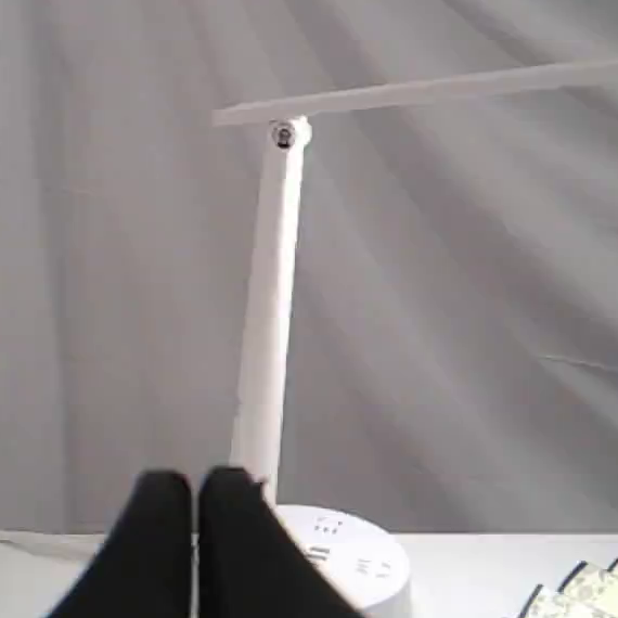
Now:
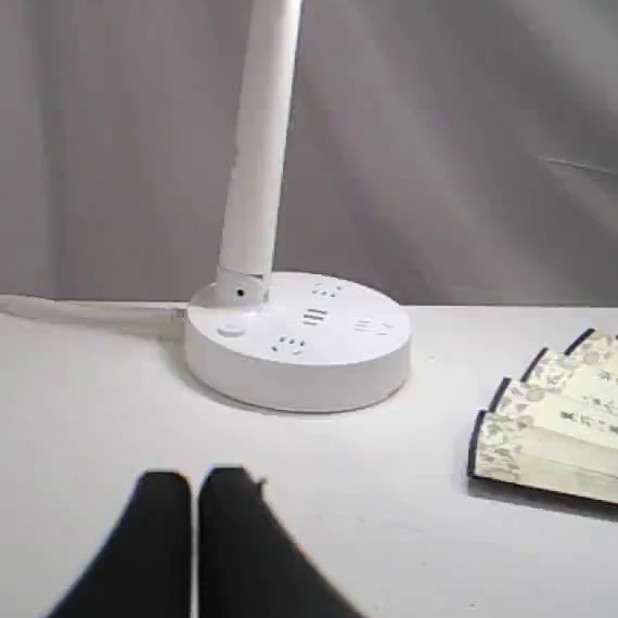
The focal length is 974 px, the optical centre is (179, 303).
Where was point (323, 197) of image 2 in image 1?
[329, 396]
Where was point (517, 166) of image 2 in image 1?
[515, 363]
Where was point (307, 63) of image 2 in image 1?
[307, 270]
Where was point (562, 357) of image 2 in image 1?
[556, 594]
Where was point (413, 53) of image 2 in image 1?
[408, 260]
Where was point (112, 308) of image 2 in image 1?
hidden
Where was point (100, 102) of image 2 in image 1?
[112, 312]
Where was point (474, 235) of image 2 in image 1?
[478, 430]
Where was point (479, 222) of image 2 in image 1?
[483, 418]
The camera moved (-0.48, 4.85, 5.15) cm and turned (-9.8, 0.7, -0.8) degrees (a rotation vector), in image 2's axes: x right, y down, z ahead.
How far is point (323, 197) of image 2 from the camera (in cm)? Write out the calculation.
In image 1: (329, 396)
Lens distortion: small
Corrected for the turn = (329, 396) rotated by (9.8, -0.7, 0.8) degrees = (316, 231)
Disparity in y = 231 - 197 = 34 px
Pixels from centre = 231 - 303 = -72 px
Depth = (focal length * move down - pixels from centre * move ahead) / disparity = (974 * 4.85 - (-72) * 5.15) / 34 = (4723.9 - (-370.8)) / 34 = 5094.7 / 34 = 149.8 cm
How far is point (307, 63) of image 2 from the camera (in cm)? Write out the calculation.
In image 1: (307, 270)
Lens distortion: small
Corrected for the turn = (307, 270) rotated by (9.8, -0.7, 0.8) degrees = (299, 103)
Disparity in y = 103 - 63 = 40 px
Pixels from centre = 103 - 303 = -200 px
Depth = (focal length * move down - pixels from centre * move ahead) / disparity = (974 * 4.85 - (-200) * 5.15) / 40 = (4723.9 - (-1030)) / 40 = 5753.9 / 40 = 143.8 cm
